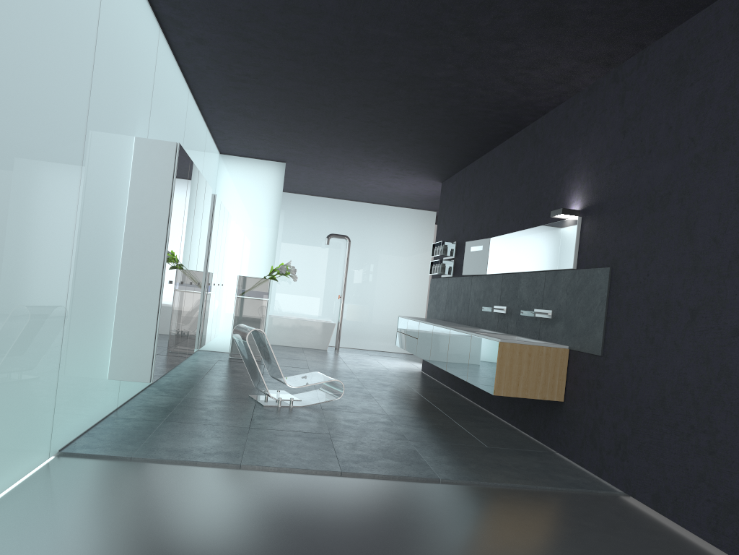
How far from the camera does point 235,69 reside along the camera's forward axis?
7359 mm

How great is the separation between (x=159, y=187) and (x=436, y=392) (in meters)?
5.63

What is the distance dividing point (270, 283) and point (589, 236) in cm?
736

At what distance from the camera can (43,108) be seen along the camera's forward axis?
3700 millimetres

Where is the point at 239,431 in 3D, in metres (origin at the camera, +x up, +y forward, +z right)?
(-1.29, 5.90, -1.19)

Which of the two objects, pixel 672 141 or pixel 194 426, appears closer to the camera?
pixel 672 141

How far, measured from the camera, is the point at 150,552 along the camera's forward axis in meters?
3.17

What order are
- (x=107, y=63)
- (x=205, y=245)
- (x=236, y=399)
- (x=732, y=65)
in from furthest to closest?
(x=205, y=245), (x=236, y=399), (x=107, y=63), (x=732, y=65)

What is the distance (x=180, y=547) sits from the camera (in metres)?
3.27

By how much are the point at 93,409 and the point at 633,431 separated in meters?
4.48

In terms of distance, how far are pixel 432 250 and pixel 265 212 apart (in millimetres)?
3315

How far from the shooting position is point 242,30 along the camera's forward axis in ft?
20.3

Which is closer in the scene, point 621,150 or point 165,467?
point 165,467

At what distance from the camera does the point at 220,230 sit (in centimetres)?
1015

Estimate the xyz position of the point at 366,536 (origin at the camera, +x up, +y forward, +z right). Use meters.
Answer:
(-1.41, 3.69, -0.01)

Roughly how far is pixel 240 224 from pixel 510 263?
19.6 feet

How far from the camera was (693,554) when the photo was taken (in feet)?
13.1

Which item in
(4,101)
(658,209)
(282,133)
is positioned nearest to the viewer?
(4,101)

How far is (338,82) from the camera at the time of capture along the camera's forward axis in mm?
7420

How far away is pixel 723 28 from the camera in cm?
458

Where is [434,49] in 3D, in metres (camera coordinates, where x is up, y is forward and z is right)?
(2.32, 6.15, 0.63)

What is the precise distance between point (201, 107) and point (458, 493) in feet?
22.1

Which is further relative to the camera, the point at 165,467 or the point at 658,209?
the point at 658,209
